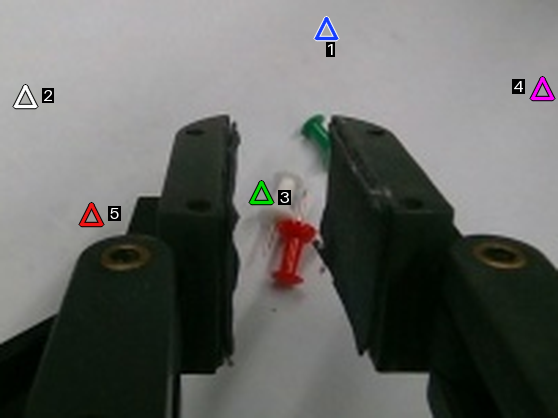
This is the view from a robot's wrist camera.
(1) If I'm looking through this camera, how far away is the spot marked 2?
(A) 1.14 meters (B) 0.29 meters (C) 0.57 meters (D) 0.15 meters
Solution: D
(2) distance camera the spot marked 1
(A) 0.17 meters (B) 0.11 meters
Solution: A
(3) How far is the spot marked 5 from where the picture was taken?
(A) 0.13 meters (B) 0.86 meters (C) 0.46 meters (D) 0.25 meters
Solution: A
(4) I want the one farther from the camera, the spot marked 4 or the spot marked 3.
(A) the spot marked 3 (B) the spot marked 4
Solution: B
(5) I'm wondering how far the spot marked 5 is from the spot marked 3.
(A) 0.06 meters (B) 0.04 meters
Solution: B
